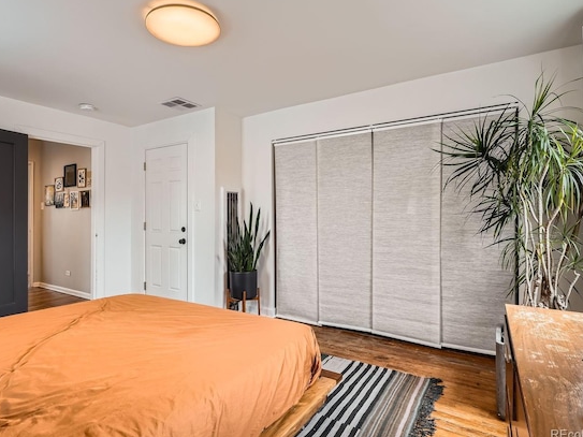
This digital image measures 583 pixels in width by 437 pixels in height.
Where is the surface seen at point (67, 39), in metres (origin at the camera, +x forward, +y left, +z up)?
(2.22, 1.55, 1.24)

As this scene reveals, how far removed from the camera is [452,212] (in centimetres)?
297

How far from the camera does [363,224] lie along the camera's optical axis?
3.38m

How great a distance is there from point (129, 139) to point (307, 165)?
2644mm

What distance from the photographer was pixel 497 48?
100 inches

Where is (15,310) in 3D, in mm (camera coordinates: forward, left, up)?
(3244, 2771, -926)

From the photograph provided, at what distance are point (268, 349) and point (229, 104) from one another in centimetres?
291

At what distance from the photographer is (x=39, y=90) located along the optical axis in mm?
3141

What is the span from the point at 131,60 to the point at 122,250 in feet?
9.07

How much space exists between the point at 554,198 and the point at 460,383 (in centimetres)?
140

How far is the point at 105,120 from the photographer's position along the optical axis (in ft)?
13.8

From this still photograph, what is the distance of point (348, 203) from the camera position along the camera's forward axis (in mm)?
3464

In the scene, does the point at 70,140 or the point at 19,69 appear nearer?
the point at 19,69

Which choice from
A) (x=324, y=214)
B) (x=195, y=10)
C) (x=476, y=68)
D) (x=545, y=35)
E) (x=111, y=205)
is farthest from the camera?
(x=111, y=205)

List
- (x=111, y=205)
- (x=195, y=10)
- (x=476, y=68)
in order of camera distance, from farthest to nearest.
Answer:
(x=111, y=205), (x=476, y=68), (x=195, y=10)

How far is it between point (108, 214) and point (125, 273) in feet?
2.75

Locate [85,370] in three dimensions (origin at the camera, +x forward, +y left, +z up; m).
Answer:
(1.20, 0.76, -0.56)

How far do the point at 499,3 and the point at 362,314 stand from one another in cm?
267

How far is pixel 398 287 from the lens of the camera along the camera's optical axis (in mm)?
3204

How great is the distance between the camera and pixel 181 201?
4.08 m

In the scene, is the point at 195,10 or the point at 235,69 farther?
the point at 235,69

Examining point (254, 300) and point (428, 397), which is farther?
point (254, 300)

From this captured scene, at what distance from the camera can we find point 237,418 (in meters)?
1.17
